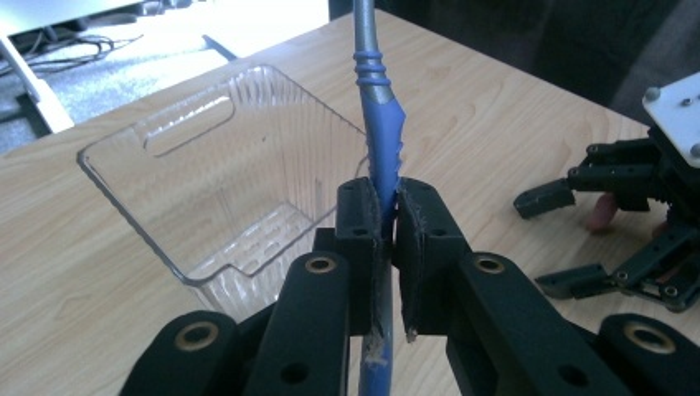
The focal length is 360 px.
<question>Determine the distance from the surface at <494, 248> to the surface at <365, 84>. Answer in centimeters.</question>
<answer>Approx. 21.7 centimeters</answer>
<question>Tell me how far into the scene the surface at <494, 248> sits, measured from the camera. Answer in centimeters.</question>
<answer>Approx. 26.8 centimeters</answer>
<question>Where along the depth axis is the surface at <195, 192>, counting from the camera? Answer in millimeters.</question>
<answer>Approx. 219 millimeters</answer>
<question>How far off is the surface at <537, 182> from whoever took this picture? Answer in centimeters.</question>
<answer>Approx. 31.5 centimeters</answer>
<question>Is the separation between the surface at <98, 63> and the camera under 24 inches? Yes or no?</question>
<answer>No</answer>
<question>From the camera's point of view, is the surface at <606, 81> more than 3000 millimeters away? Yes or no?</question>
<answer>No</answer>
